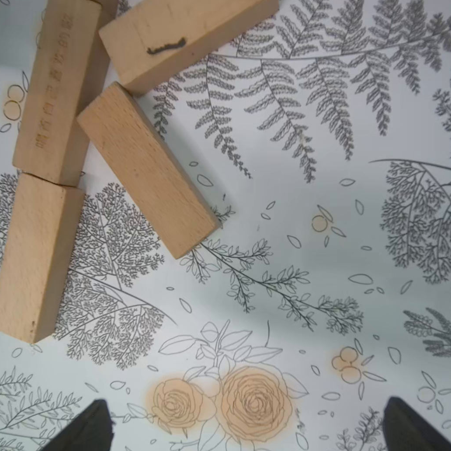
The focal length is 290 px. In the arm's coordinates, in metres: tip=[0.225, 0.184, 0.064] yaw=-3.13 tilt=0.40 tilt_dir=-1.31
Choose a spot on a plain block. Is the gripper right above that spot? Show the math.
Plain block: pixel (138, 156)
Going straight down, the gripper lands at: (256, 344)
Offset right in the image ~ -0.053 m
Offset up in the image ~ 0.086 m
Image right, in the arm's axes = (cos(yaw), sin(yaw)) = (cos(-3.13), sin(-3.13)) = (-1.000, -0.012)
Image up, in the arm's axes = (-sin(yaw), cos(yaw)) = (0.012, -1.000)
Move = offset right * image right + offset up * image up = -0.053 * (-1.000, -0.012) + 0.086 * (0.012, -1.000) = (0.054, -0.085) m
New position = tip + move = (0.225, 0.184) + (0.054, -0.085) = (0.279, 0.099) m
Distance to move = sqrt(0.054**2 + (-0.085)**2) = 0.101 m
Lined up (within 0.02 m)? 0.101 >= 0.02, so no
